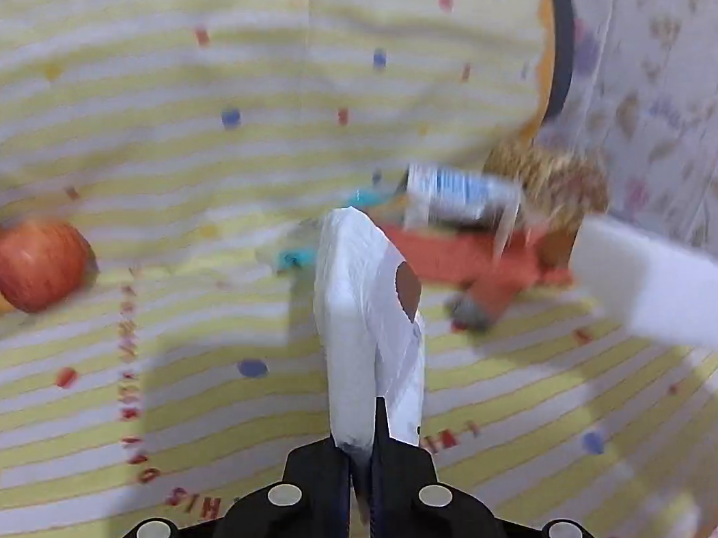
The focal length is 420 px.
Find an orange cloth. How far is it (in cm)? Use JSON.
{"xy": [482, 266], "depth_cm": 30.6}
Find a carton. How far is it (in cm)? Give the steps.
Position in the image: (458, 194)
Edge pixels: (403, 188), (516, 220)
Apparent size = sqrt((516 - 403)^2 + (220 - 188)^2) = 117 px
Physical size ≈ 10.2 cm
Depth = focal length * physical size / apparent size = 420 * 10.2 / 117 = 36.6 cm
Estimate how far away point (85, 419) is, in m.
0.18
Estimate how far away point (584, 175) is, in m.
0.34
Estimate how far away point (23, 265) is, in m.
0.22
